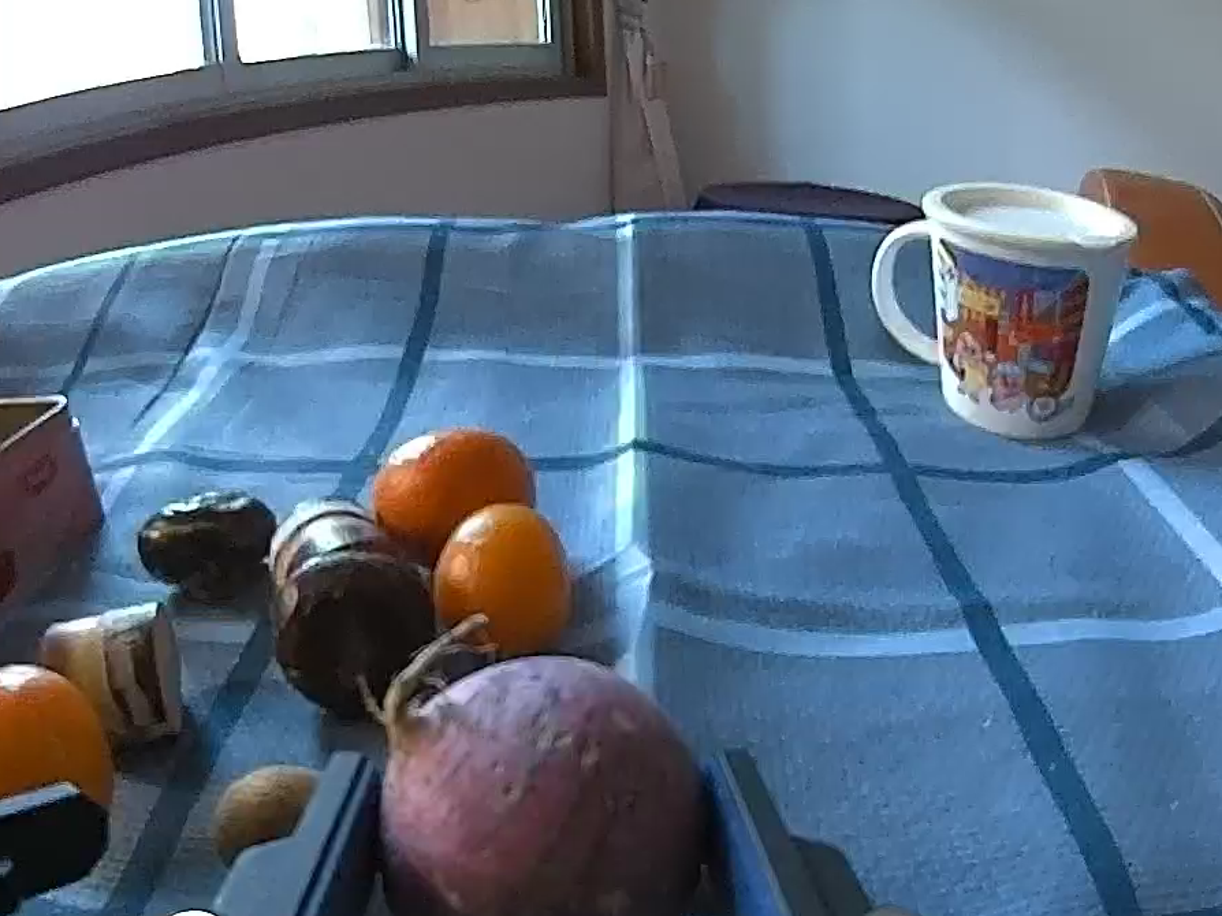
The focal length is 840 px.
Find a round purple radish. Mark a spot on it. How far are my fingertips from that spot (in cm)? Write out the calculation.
Where the fingertips would meet: pixel (541, 789), depth ≈ 12.9 cm
Round purple radish: pixel (541, 816), depth ≈ 9.5 cm
Forward = object depth - fingertip depth = 9.5 - 12.9 = -3.4 cm
Right of the fingertips ≈ 0.0 cm
Down from the fingertips ≈ -0.6 cm
Straight-line distance = √(forward² + right² + down²) = √((-3.4)² + 0.0² + (-0.6)²) = 3.5 cm
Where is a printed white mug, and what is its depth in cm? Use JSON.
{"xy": [1027, 267], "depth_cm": 27.2}
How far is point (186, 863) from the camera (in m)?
0.162
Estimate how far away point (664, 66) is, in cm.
233.9
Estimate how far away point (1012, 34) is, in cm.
168.8
